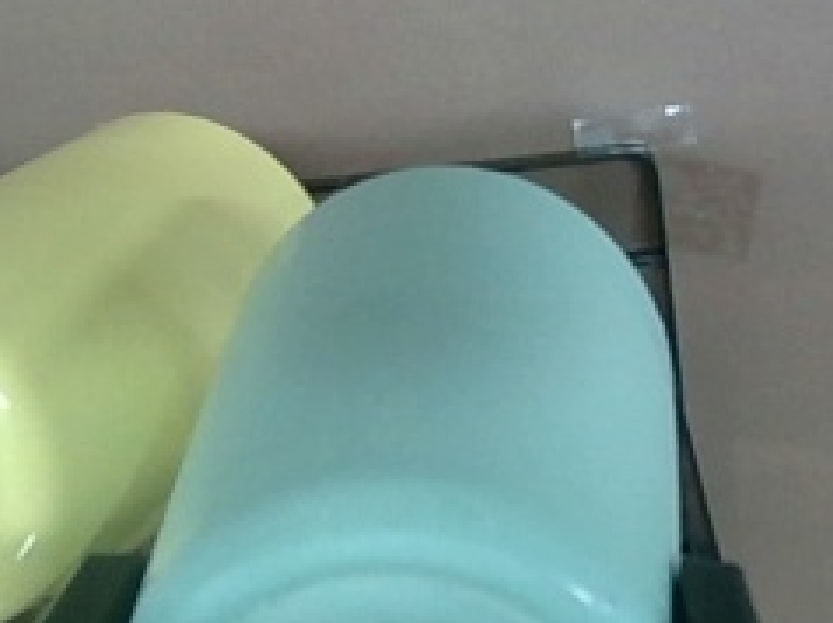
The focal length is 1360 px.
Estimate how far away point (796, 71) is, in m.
0.342
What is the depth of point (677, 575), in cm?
14.7
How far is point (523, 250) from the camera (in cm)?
18.8
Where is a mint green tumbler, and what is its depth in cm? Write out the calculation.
Location: (400, 586)
Opposite edges: (152, 568), (677, 568)
Size in pixels = 677 - 152 = 525 px
Actual size ~ 5.3 cm
Distance from the camera = focal length * actual size / size in pixels = 1360 * 5.3 / 525 = 13.7 cm
